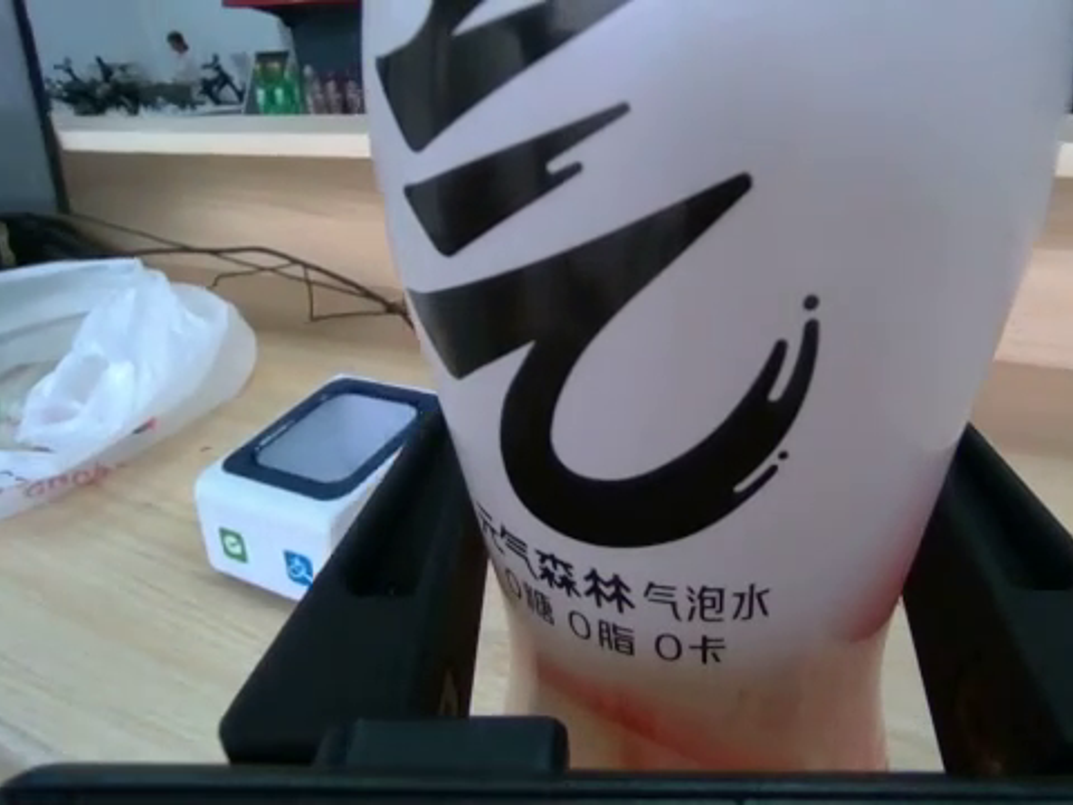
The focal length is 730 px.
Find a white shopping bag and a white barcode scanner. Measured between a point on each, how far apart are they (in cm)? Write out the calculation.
White shopping bag: at (115, 349), depth ≈ 50.6 cm
White barcode scanner: at (285, 490), depth ≈ 33.4 cm
Difference in the image plane ≈ 21.4 cm
Depth difference = 50.6 - 33.4 = 17.2 cm
Straight-line distance = √(difference in the image plane² + depth difference²) = √(21.4² + 17.2²) = 27.5 cm
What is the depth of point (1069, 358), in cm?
50.5
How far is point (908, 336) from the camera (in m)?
0.067
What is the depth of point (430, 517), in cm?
9.2
